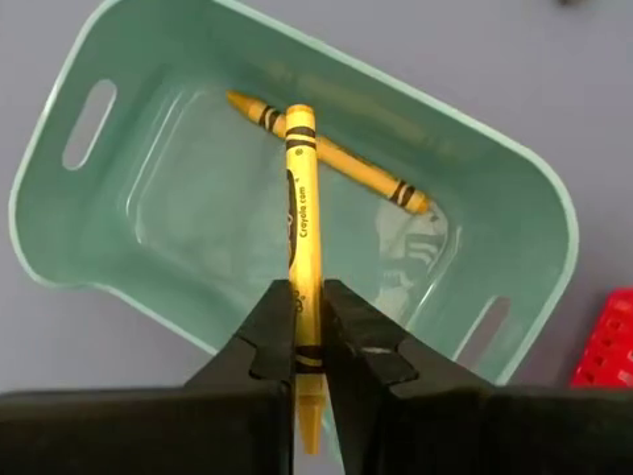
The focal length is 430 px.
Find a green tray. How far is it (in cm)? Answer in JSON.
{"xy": [57, 223], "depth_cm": 14.8}
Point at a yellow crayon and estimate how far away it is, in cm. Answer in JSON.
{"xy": [301, 223], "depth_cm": 10.8}
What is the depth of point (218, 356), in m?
0.068
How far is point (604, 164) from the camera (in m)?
0.162
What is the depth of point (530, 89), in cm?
16.5
